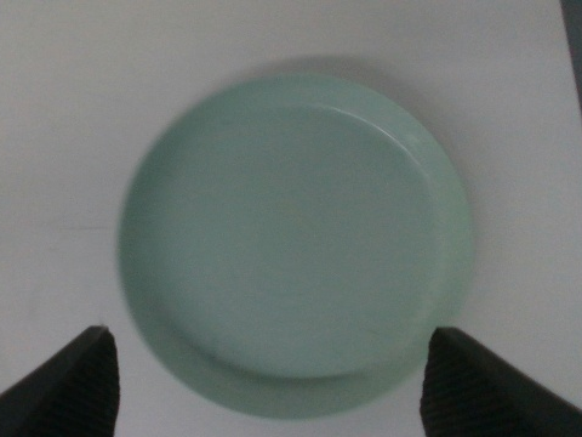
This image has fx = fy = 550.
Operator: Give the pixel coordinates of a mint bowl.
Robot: column 292, row 237
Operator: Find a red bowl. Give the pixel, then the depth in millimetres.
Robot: can't see any red bowl
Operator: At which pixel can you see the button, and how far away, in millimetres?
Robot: no button visible
